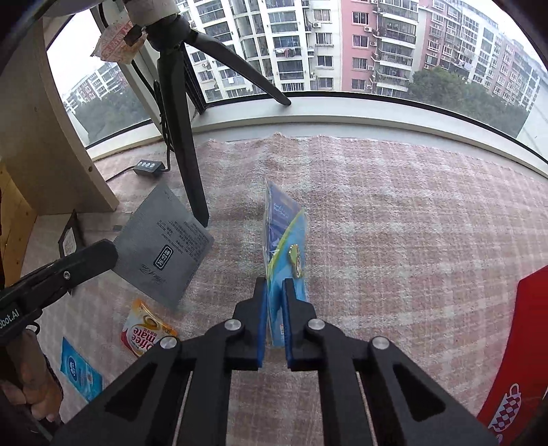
Q: Assess if point x=352, y=279 is at a larger distance from the camera than point x=330, y=75.
A: No.
Q: how far away is point x=187, y=76 from point x=330, y=75
(in inches)
A: Estimated: 7.1 inches.
Q: Quick one: point x=394, y=317 nearer the lens than point x=187, y=76?
A: Yes.
Q: Can you measure point x=185, y=240 to point x=345, y=184 in inches?
A: They're about 6.1 inches apart.
Q: I need the actual distance from point x=394, y=317 to point x=352, y=279, not the on-screen one. (in inches)
A: Approximately 1.9 inches.
